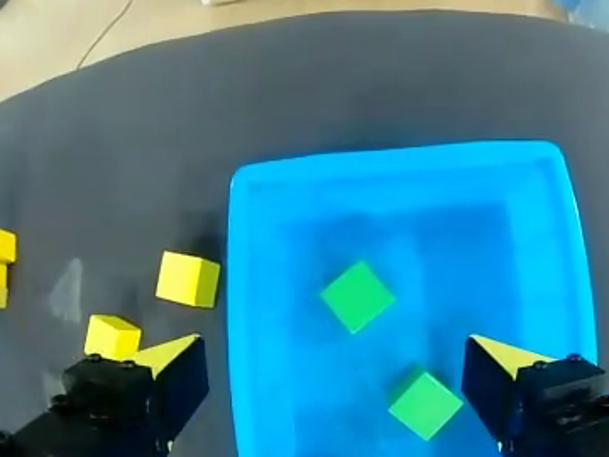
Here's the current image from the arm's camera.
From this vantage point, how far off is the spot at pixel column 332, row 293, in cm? 18.4
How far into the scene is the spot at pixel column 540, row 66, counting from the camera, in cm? 22.7
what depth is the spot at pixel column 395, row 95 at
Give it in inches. 9.7
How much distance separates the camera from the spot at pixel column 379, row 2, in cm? 113.2
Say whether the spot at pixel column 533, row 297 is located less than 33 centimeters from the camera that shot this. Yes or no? Yes.
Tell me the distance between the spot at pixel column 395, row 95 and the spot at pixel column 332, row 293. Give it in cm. 15.5
